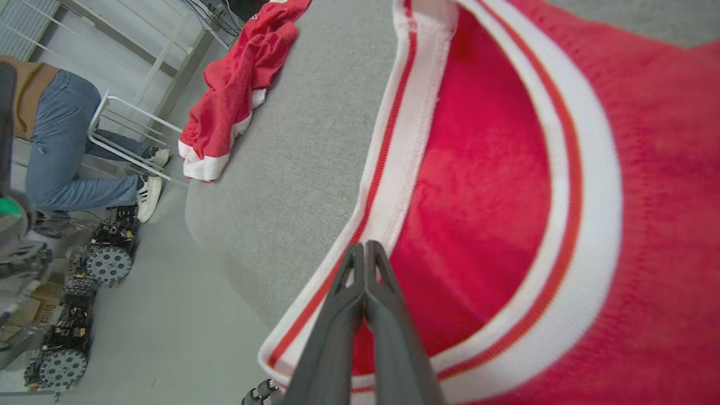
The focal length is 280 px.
- Does the spot at x=134, y=142 appear closer to the camera than the seated person at x=62, y=152 in this picture?
- No
- Pick the nearer of the spot at x=288, y=261 and the spot at x=179, y=15.
- The spot at x=288, y=261
- Is the spot at x=250, y=195 located more distant from the camera compared to the spot at x=79, y=152?
- No
- Measure how far the spot at x=166, y=26 and the seated person at x=62, y=152 are from each other. Measure in metres.
- ~1.448 meters
